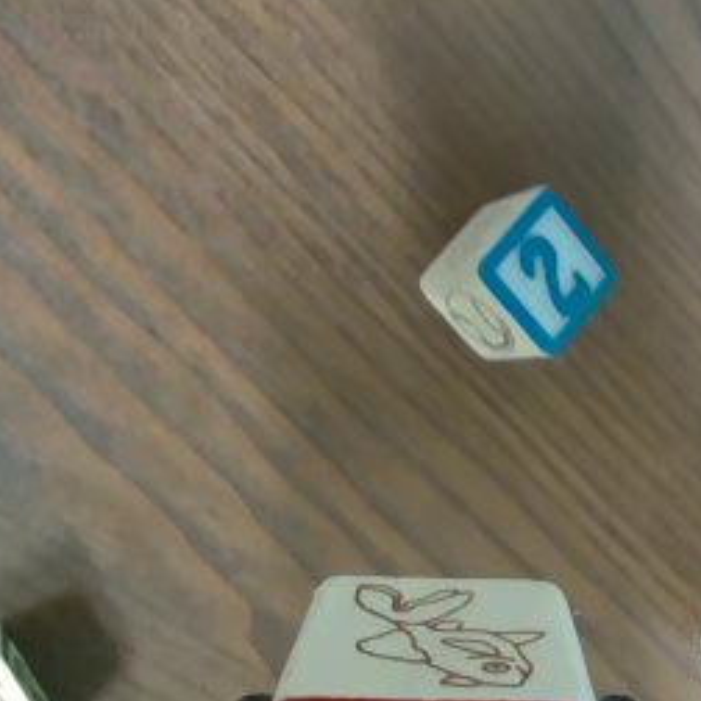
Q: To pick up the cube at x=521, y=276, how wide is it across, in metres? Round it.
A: 0.04m, roughly.
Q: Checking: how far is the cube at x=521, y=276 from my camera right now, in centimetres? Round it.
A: About 21cm.
